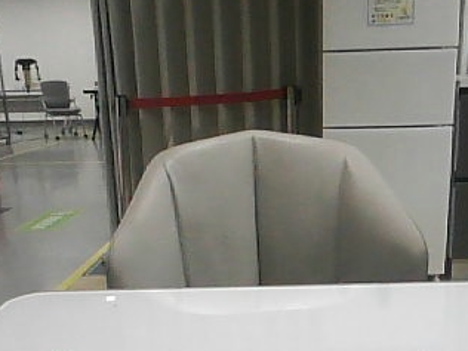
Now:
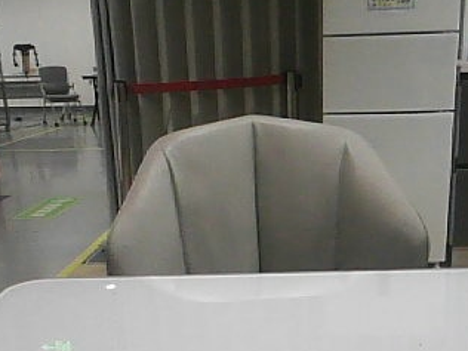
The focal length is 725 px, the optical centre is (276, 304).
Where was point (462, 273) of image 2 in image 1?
[462, 286]
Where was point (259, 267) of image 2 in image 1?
[259, 280]
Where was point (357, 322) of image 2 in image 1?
[357, 334]
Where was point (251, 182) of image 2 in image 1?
[251, 196]
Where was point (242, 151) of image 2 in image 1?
[242, 165]
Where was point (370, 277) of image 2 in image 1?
[370, 290]
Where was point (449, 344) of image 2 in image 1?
out of view
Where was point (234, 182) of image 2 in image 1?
[234, 196]
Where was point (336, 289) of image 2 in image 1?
[336, 302]
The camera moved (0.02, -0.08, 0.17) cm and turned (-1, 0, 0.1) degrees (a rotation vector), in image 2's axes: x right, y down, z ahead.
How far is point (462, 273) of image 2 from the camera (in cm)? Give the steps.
In image 1: (462, 286)
Lens distortion: small
With the camera's turn undone = (462, 286) rotated by (1, 0, -0.1) degrees = (462, 273)
Disparity in x = 462 - 462 = 0 px, too small to triangulate
Depth ≈ 87.9 cm
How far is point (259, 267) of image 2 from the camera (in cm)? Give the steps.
In image 1: (259, 280)
Lens distortion: small
With the camera's turn undone = (259, 280) rotated by (1, 0, -0.1) degrees = (259, 267)
Disparity in x = 259 - 259 = 0 px, too small to triangulate
Depth ≈ 118.0 cm
